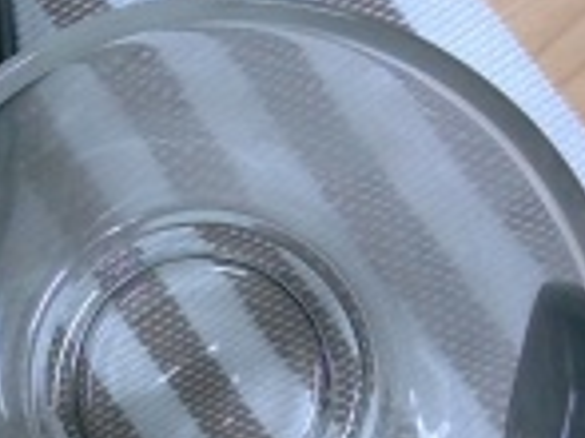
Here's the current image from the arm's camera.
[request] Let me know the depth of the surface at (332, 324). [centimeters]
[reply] The camera is 14.4 centimeters from the surface at (332, 324).
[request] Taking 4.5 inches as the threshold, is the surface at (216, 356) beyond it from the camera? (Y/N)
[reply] Y
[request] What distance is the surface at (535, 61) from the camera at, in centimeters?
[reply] Somewhere near 18.1 centimeters.
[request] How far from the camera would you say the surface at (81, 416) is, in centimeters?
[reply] Estimated at 14.4 centimeters.
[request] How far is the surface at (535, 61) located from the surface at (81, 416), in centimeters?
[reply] approx 11.0 centimeters
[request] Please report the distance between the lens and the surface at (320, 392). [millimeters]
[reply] About 147 millimeters from the camera.
